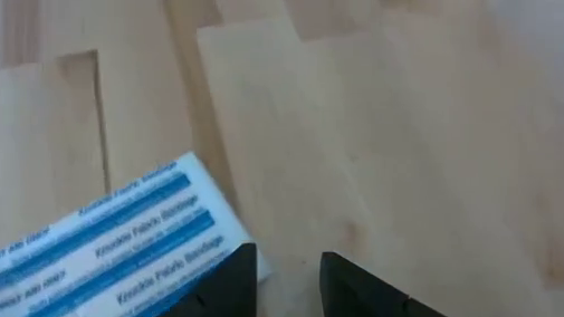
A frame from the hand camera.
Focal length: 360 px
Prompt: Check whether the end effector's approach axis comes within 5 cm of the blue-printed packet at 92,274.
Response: No

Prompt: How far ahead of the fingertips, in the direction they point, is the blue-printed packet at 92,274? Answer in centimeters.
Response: Still 0.6 cm.

